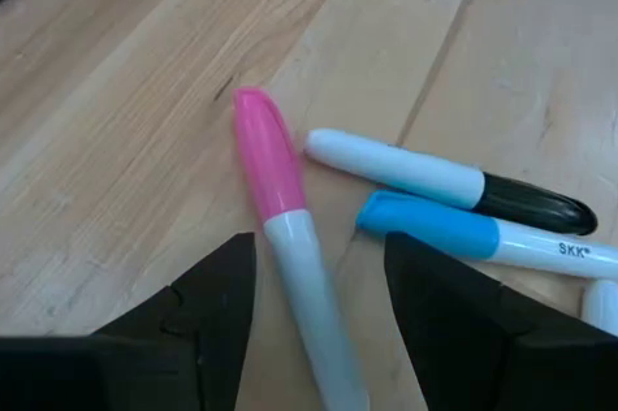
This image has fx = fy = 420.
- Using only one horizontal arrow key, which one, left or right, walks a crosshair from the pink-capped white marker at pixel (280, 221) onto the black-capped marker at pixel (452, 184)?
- Right.
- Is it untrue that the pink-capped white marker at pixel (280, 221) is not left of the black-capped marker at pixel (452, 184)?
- Yes.
